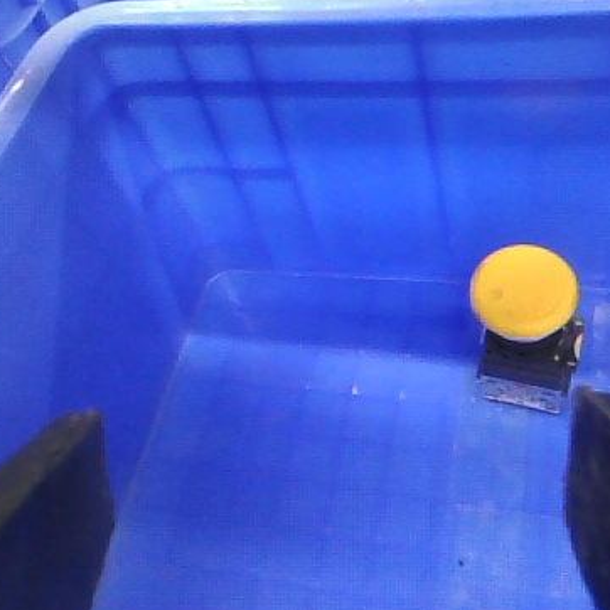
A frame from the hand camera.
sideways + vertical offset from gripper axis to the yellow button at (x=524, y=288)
Right 2.7 inches; down 1.9 inches

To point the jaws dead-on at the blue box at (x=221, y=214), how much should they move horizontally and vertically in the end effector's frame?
Left 1.9 inches; down 2.1 inches

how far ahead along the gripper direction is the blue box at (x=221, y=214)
10.5 inches

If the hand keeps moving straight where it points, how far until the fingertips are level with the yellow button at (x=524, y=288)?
6.6 inches

